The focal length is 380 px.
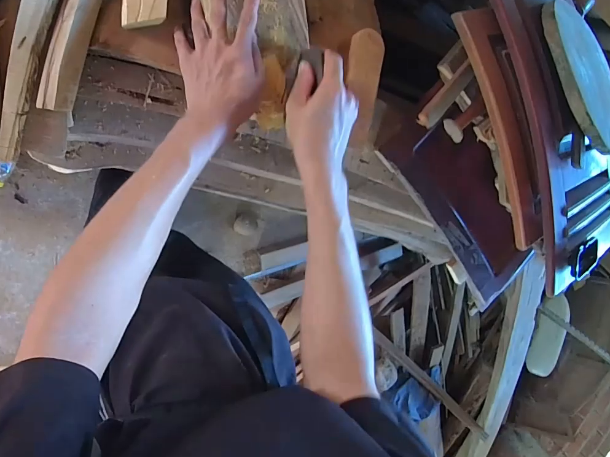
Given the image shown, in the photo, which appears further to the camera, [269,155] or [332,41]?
[269,155]

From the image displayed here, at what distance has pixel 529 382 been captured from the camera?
206.8cm

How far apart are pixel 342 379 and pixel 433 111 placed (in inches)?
17.07

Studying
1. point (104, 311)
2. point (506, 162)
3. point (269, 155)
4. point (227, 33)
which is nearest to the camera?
point (104, 311)

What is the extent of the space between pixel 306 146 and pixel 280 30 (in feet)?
0.534

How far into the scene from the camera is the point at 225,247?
1547 mm

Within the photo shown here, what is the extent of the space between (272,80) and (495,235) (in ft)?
1.759

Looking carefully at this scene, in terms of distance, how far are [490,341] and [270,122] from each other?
7.694ft

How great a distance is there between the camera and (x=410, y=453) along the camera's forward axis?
0.923ft

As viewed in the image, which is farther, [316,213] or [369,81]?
[369,81]

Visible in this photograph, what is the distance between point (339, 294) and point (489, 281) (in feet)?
1.583

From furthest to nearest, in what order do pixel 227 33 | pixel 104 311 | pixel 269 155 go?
pixel 269 155, pixel 227 33, pixel 104 311

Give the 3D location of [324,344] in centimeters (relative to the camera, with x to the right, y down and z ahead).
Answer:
(2.4, 12.4, 39.8)

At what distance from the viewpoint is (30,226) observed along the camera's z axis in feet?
3.702

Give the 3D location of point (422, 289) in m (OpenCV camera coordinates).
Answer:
(0.574, 0.270, 1.730)

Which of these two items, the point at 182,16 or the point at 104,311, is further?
the point at 182,16

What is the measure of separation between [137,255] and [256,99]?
21.4 cm

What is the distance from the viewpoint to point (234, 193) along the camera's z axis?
73.5cm

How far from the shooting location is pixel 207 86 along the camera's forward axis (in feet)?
1.252

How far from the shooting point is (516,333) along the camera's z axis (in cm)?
129.8

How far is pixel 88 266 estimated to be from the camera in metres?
0.259

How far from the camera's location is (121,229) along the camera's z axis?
287 millimetres

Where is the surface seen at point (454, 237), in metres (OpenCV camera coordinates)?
(0.291, 0.010, 0.689)
